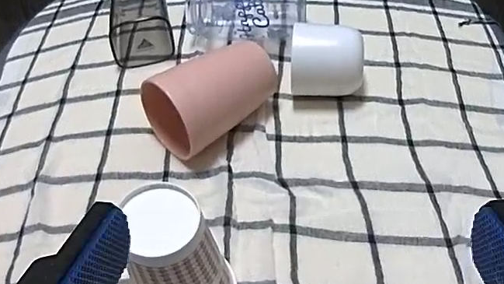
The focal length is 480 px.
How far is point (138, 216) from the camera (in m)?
0.25
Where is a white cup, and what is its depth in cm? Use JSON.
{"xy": [328, 60], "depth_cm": 41.2}
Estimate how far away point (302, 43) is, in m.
0.41
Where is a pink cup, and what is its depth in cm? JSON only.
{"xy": [208, 104], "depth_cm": 36.7}
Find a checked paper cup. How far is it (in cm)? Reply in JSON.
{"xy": [179, 266], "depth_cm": 23.5}
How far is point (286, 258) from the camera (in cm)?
32.4
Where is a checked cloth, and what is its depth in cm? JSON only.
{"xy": [371, 243], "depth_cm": 33.3}
